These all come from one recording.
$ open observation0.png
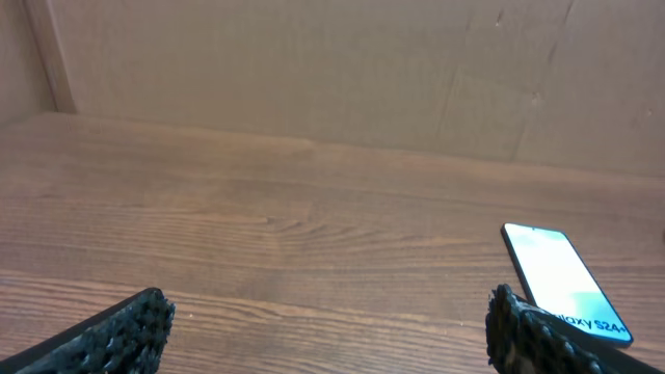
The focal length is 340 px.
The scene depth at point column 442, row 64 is 55.5 centimeters.
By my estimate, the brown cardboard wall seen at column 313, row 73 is 57.5 centimeters from the camera.
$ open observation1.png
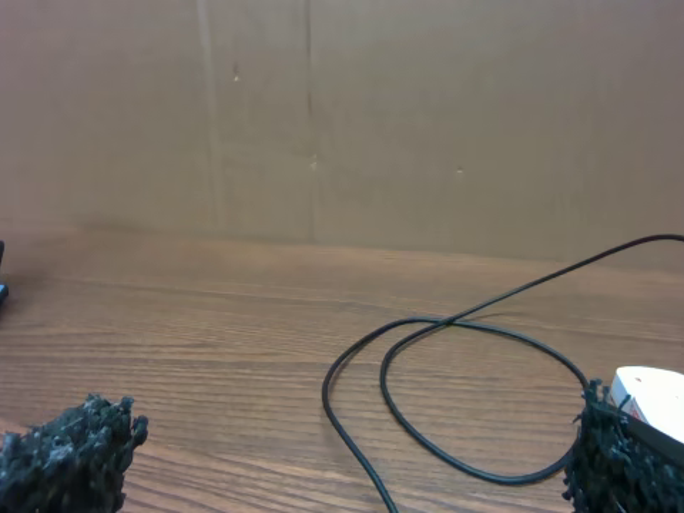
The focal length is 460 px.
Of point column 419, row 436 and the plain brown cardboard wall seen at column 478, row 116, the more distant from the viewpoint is the plain brown cardboard wall seen at column 478, row 116.
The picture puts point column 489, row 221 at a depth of 60.3 centimeters.
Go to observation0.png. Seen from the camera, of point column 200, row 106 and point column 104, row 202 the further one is point column 200, row 106.
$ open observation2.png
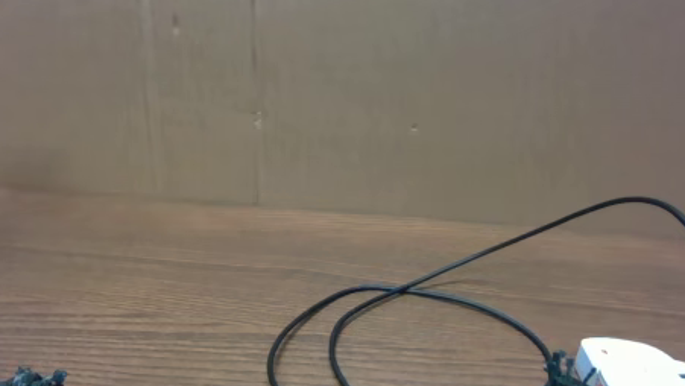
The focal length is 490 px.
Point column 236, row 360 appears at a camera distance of 37.5 centimeters.
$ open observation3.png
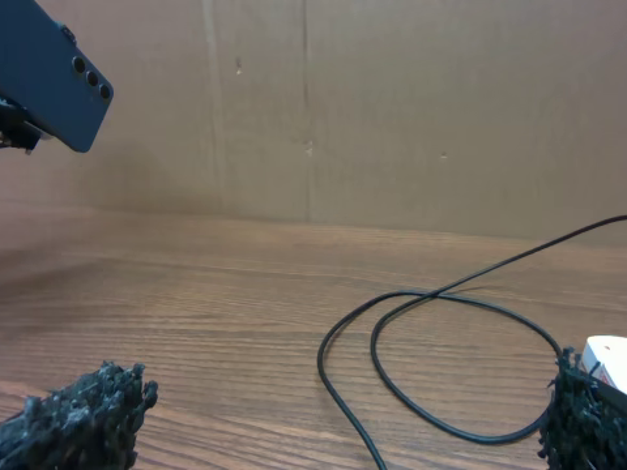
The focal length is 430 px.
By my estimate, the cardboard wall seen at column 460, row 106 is 54.7 centimeters from the camera.
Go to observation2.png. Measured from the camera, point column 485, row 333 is 42.1 centimeters away.
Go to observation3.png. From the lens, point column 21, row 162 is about 77.0 centimeters away.
